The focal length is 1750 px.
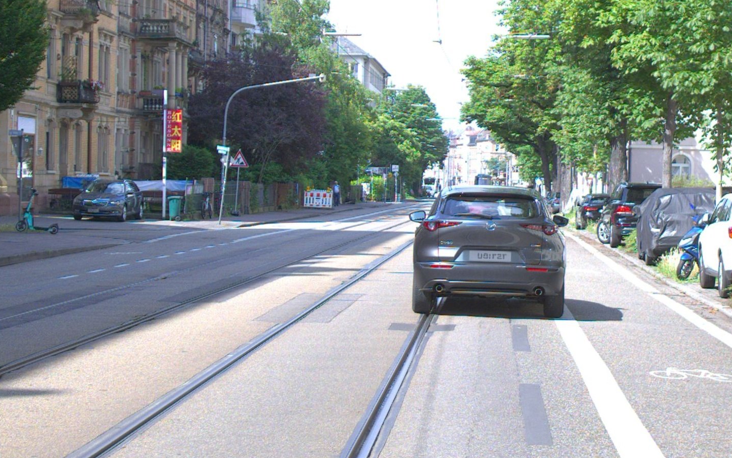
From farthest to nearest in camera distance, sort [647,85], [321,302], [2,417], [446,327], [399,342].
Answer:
[647,85] > [321,302] > [446,327] > [399,342] > [2,417]

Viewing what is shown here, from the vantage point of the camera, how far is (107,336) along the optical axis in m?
16.9

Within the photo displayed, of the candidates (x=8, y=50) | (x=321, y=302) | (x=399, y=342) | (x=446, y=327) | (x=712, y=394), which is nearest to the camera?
(x=712, y=394)

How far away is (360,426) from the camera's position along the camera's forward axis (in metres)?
11.0

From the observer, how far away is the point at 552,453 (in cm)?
995

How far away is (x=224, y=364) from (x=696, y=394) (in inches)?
155

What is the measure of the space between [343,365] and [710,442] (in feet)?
14.9

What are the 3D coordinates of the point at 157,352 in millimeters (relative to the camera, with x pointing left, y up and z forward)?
(1792, -1059, 15122)

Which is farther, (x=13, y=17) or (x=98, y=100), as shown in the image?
(x=98, y=100)

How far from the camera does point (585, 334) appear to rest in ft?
59.7

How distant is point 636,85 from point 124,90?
39.2 metres

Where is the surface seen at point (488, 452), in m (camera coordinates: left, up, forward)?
(-0.69, -1.26, 9.92)

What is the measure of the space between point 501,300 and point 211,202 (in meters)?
49.8

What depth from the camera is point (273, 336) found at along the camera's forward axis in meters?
17.0

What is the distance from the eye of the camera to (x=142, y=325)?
1835cm

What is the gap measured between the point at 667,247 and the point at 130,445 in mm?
27956

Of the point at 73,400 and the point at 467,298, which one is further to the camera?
the point at 467,298

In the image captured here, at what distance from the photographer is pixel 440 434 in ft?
34.9

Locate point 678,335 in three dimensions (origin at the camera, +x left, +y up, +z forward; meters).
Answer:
(-3.37, -1.14, 18.83)

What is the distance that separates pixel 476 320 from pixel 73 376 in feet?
23.2

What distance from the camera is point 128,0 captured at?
72703 mm

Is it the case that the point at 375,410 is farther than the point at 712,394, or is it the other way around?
the point at 712,394

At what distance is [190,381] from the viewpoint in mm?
13185
